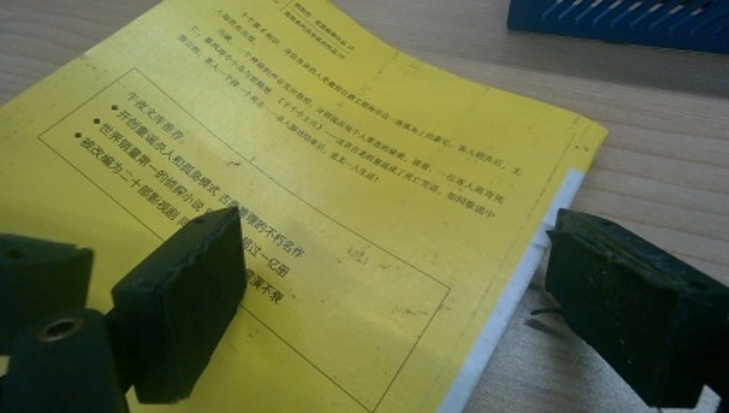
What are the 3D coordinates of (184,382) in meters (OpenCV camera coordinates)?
(-0.030, 0.030, 0.063)

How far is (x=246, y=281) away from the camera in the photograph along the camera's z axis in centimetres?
9.0

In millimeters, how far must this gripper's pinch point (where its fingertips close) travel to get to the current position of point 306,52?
69

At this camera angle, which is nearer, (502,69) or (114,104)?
(114,104)

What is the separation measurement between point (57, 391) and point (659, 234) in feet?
0.45

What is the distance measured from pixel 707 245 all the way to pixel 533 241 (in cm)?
5.2

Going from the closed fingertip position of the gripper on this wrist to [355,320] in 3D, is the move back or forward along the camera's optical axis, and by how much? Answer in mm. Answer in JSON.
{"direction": "back", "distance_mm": 29}

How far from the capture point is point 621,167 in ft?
0.39

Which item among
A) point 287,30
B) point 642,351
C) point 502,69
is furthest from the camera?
point 502,69

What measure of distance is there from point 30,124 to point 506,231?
0.423 feet

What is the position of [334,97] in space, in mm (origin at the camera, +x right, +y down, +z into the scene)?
(-9, -35, 121)

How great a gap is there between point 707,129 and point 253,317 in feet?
0.50

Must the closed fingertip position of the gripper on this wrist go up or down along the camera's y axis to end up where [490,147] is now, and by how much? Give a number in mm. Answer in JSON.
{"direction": "up", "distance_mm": 25}

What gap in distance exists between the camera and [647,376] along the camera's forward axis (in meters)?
0.06

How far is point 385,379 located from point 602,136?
95 millimetres

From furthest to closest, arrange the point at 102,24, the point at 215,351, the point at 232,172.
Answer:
the point at 102,24
the point at 232,172
the point at 215,351

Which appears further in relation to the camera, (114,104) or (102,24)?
(102,24)

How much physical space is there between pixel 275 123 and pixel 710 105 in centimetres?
14.7

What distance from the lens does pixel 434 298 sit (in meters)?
0.08

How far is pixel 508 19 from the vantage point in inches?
6.43

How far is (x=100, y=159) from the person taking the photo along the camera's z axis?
0.10 m

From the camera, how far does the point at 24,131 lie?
97mm

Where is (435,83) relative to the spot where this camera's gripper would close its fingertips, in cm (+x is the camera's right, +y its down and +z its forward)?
(1.6, -4.9, 1.8)

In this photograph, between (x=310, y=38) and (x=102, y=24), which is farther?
(x=102, y=24)

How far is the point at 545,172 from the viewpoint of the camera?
107 mm

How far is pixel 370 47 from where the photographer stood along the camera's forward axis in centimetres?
13.6

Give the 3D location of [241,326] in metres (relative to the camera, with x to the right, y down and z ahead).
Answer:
(-0.028, 0.028, 0.086)
